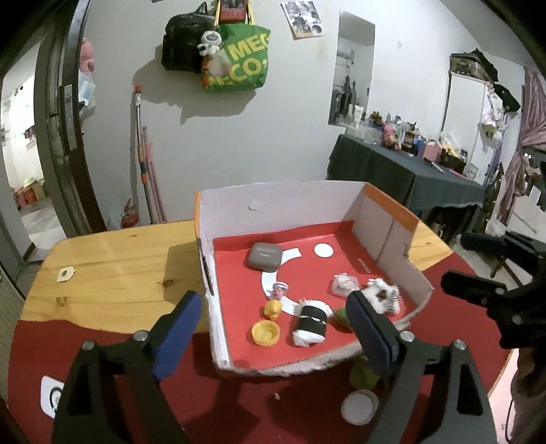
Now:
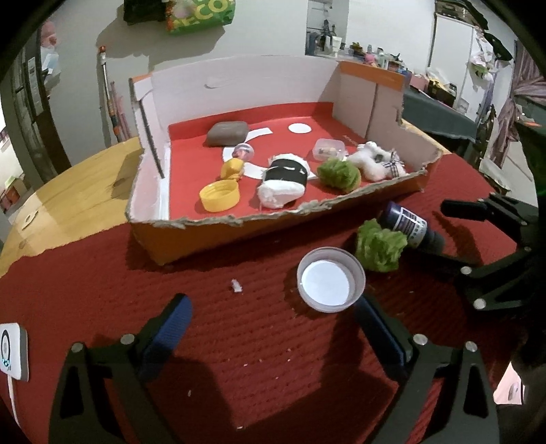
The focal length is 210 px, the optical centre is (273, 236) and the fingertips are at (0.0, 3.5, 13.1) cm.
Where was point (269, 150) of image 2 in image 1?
[298, 280]
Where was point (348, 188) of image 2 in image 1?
[353, 329]
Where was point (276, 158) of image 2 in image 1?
[306, 303]
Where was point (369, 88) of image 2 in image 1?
[386, 218]
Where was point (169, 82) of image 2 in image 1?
[218, 200]
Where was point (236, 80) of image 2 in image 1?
[275, 204]
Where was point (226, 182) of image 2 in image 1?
[270, 323]
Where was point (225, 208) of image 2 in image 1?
[270, 344]
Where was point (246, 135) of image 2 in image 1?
[281, 261]
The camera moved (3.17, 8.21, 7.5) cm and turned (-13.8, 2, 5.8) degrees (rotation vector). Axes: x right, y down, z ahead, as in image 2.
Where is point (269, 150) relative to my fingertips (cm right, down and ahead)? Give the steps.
In image 1: (298, 280)
Lens distortion: too large to triangulate
Depth ≈ 21.5 cm
Right of the camera ≈ -0.5 cm
Down from the camera ≈ -9.4 cm
Offset = (right, down, depth) - fingertips = (-0.5, -9.4, 21.5) - (0.0, 3.5, 13.1) = (-0.5, -12.9, 8.4) cm
If I closed now, would that point be between the fingertips? no
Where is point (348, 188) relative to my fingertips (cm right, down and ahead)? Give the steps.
In image 1: (353, 329)
Lens distortion: too large to triangulate
Depth ≈ 15.7 cm
Right of the camera ≈ 6.0 cm
Down from the camera ≈ -3.9 cm
Offset = (right, down, depth) - fingertips = (6.0, -3.9, 15.7) - (0.0, 3.5, 13.1) = (6.0, -7.4, 2.6) cm
If I closed now, would that point be between the fingertips? no
